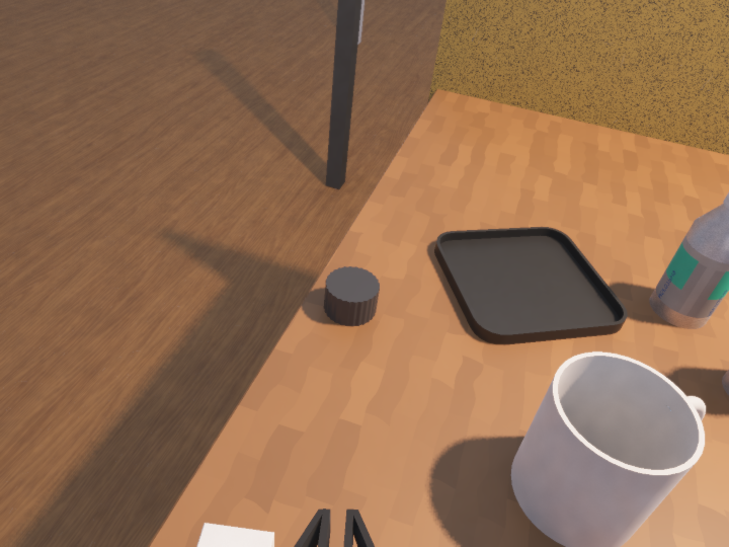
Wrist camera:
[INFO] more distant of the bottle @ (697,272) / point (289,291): point (289,291)
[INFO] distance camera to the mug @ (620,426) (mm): 397
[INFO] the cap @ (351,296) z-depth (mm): 482
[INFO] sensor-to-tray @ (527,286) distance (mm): 558
